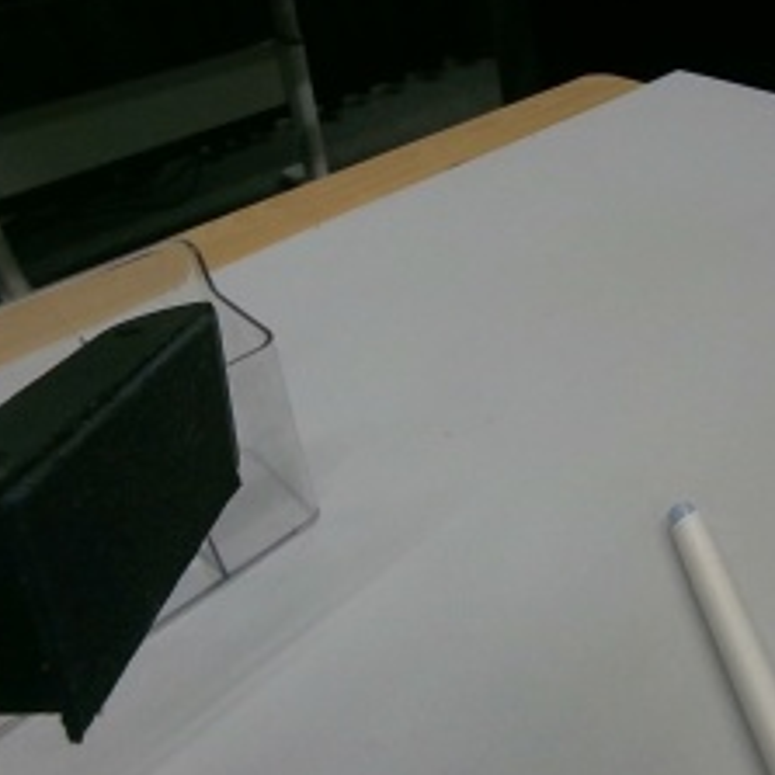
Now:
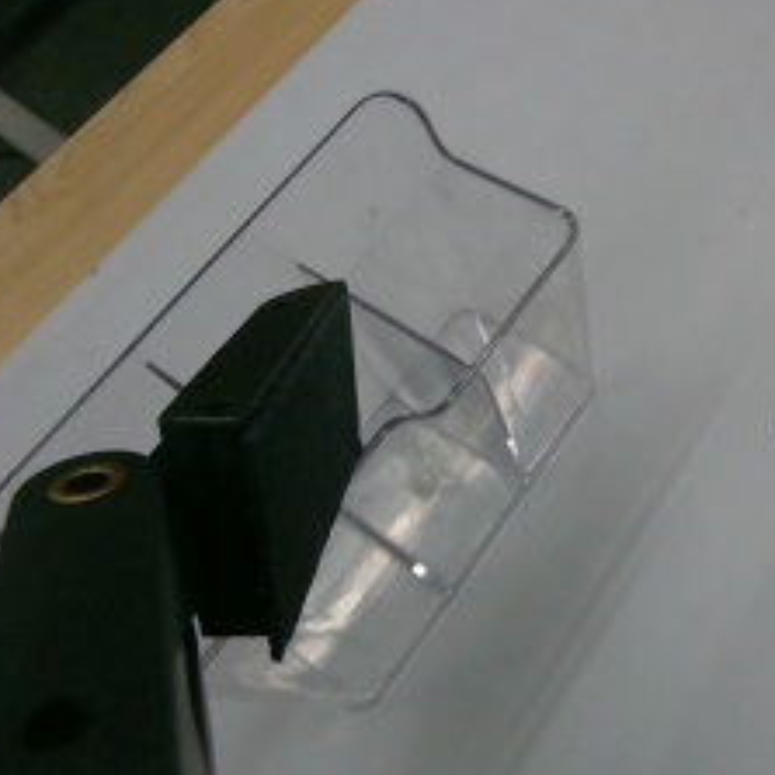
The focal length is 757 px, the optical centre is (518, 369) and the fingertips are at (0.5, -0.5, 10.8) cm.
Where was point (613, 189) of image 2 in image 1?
[394, 391]
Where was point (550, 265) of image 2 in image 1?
[245, 354]
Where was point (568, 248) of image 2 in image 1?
[261, 349]
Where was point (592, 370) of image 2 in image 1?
[317, 504]
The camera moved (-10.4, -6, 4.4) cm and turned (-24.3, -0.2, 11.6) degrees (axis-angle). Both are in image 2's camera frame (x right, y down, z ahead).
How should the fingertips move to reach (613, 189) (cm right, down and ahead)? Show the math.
Same point in image 1: (394, 391)
Lens distortion: small
Corrected for the turn = (394, 391) rotated by (24.3, 0.2, -11.6) degrees = (361, 83)
Parallax in x = 361 − 613 = -252 px
Pixels from centre = 361 − 518 = -157 px
Depth = (focal length × move right − pixels from centre × move ahead) / parallax = (757 × (-10.4) − (-157) × 4.4) / (-252) = (-7872.8 − (-690.8)) / (-252) = -7182 / (-252) = 28.5 cm
Right of the camera = (x − centre x) × depth / focal length = (613 − 518) × 28.5 / 757 = 3.6 cm
Down from the camera = (y − centre y) × depth / focal length = (189 − 369) × 28.5 / 757 = -6.8 cm
From the fingertips = (right, down, depth) − fingertips = (3.6, -6.8, 28.5) − (0.5, -0.5, 10.8) = (3.1, -6.3, 17.7) cm
Between the fingers? no
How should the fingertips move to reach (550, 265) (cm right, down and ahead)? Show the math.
Same point in image 1: (245, 354)
Lens distortion: small
Corrected for the turn = (245, 354) rotated by (24.3, 0.2, -11.6) degrees = (192, 76)
Parallax in x = 192 − 550 = -358 px
Pixels from centre = 192 − 518 = -326 px
Depth = (focal length × move right − pixels from centre × move ahead) / parallax = (757 × (-10.4) − (-326) × 4.4) / (-358) = (-7872.8 − (-1434.4)) / (-358) = -6438.4 / (-358) = 18.0 cm
Right of the camera = (x − centre x) × depth / focal length = (550 − 518) × 18.0 / 757 = 0.8 cm
Down from the camera = (y − centre y) × depth / focal length = (265 − 369) × 18.0 / 757 = -2.5 cm
From the fingertips = (right, down, depth) − fingertips = (0.8, -2.5, 18.0) − (0.5, -0.5, 10.8) = (0.3, -2.0, 7.2) cm
Between the fingers? no
